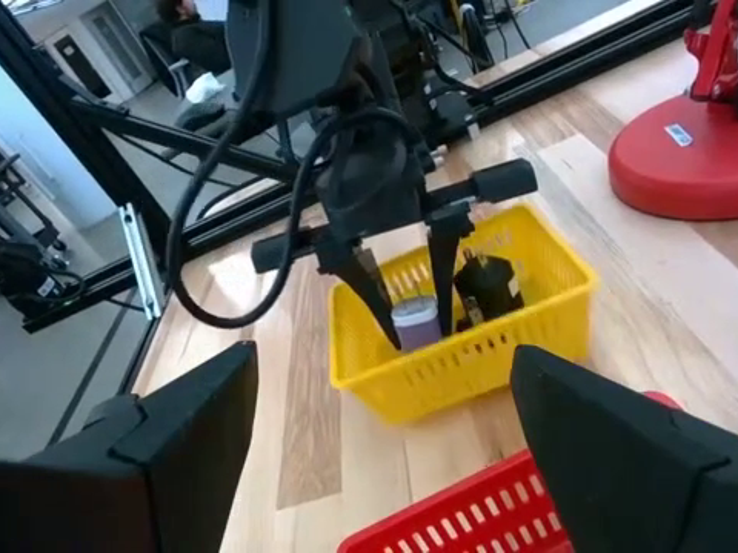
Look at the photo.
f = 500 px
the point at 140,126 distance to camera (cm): 58.7
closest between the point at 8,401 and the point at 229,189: point at 229,189
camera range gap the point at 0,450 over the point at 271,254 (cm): 176.9
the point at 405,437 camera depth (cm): 31.3
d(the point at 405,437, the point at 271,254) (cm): 14.3
